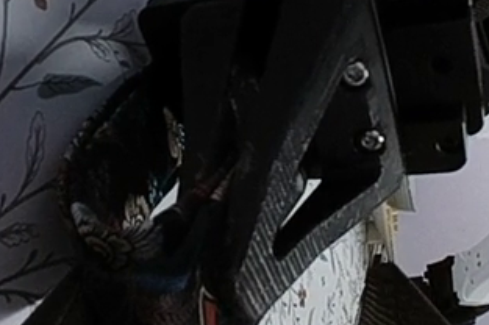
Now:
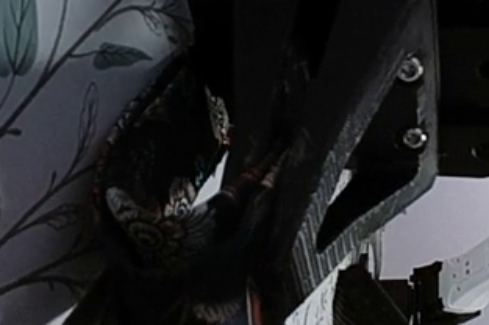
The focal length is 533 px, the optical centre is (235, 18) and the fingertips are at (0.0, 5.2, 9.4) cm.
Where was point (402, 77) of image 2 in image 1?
[349, 82]
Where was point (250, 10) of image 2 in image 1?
[195, 34]
